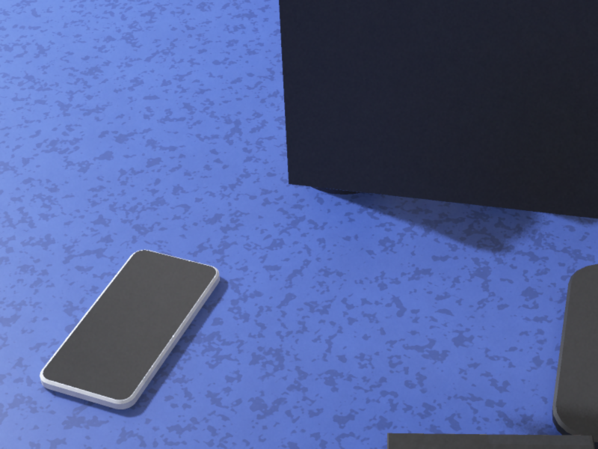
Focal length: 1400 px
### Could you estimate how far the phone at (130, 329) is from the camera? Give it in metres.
0.959

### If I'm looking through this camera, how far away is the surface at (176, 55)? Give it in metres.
1.246

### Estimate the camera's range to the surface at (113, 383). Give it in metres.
0.920

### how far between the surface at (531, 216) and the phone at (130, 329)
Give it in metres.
0.313

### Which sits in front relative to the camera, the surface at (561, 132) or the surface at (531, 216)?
surface at (561, 132)

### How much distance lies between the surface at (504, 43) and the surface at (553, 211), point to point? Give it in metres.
0.122

